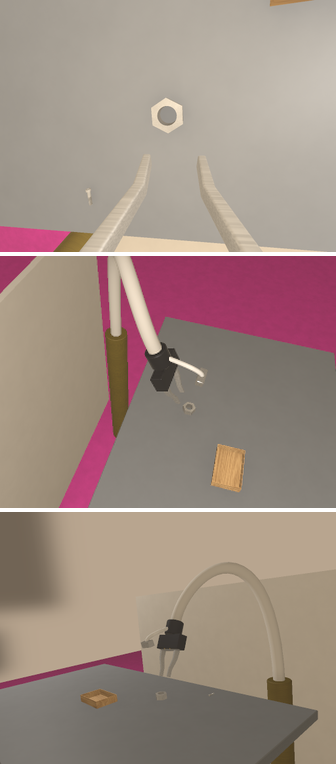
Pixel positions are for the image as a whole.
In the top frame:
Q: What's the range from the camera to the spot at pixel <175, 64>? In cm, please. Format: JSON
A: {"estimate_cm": 18.5}
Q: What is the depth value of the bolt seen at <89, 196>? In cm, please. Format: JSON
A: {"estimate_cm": 23.0}
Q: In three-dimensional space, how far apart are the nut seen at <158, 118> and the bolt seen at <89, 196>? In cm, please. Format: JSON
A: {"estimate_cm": 17.3}
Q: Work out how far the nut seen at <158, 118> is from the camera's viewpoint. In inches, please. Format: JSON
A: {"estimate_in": 7.2}
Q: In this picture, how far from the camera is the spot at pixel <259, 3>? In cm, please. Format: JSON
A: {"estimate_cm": 16.3}
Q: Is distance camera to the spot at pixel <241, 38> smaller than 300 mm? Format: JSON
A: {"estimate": true}
